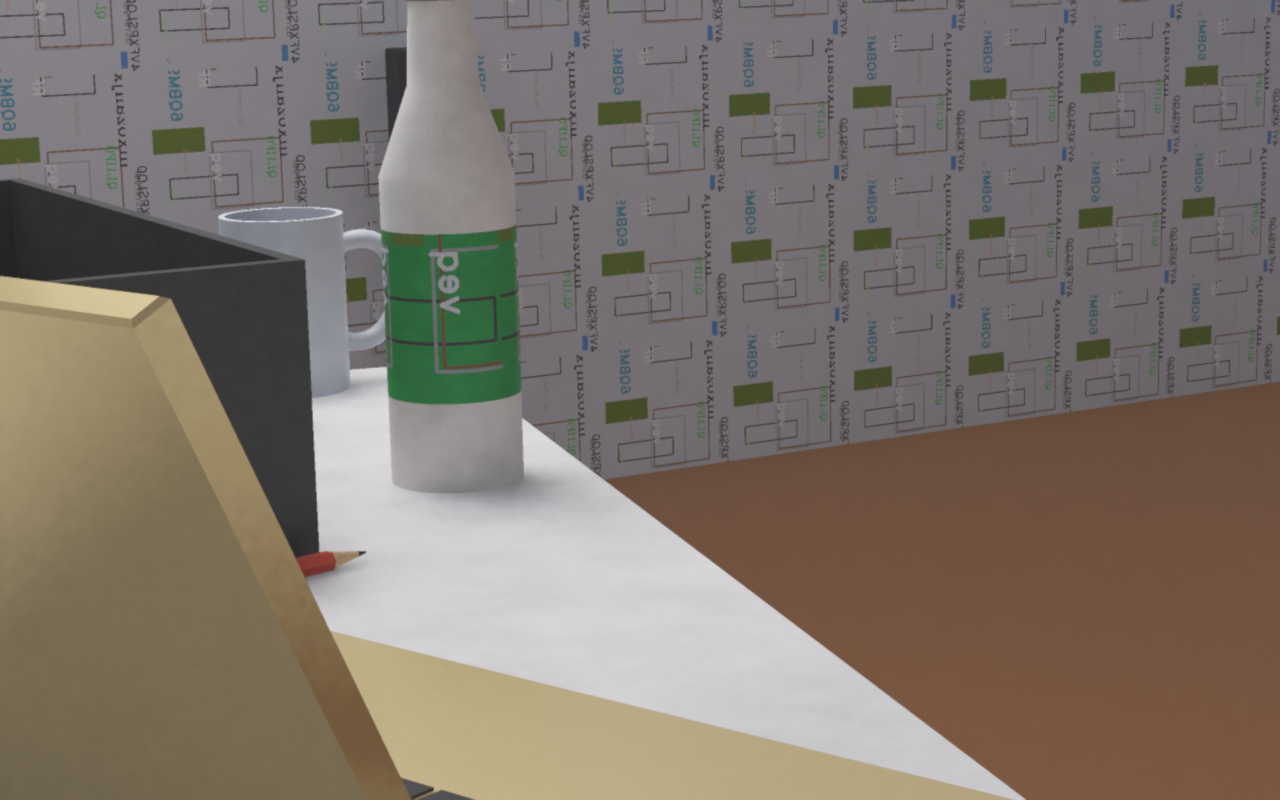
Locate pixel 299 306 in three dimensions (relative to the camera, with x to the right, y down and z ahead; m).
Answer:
(-0.132, -0.036, 0.921)

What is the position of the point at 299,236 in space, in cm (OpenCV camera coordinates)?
(-17.9, -8.6, 125.4)

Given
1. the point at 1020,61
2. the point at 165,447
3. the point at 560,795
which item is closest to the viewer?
the point at 165,447

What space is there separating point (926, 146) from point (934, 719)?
2050mm

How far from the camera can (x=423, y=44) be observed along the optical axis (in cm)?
102.8

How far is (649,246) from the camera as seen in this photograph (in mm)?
4869

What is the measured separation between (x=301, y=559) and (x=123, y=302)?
0.565m

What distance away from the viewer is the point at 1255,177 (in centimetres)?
563.0

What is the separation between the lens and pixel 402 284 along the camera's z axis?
3.406ft

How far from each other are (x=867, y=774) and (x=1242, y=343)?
205.84 inches

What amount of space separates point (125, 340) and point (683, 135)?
14.914ft

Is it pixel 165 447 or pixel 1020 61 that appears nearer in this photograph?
pixel 165 447

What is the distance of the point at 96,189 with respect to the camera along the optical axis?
429.8 centimetres

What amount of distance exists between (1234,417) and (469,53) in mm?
4568

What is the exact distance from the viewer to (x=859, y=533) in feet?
14.518

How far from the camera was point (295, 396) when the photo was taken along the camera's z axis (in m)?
0.926

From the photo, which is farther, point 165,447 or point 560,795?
point 560,795

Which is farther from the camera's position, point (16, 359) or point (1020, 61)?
point (1020, 61)

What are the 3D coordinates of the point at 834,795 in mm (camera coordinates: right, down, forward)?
(53, 107, 643)

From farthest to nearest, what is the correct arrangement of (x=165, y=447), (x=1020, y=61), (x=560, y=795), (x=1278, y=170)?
(x=1278, y=170)
(x=1020, y=61)
(x=560, y=795)
(x=165, y=447)

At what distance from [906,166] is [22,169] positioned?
6.266 feet

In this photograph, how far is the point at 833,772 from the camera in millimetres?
660

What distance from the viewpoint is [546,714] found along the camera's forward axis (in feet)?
2.343
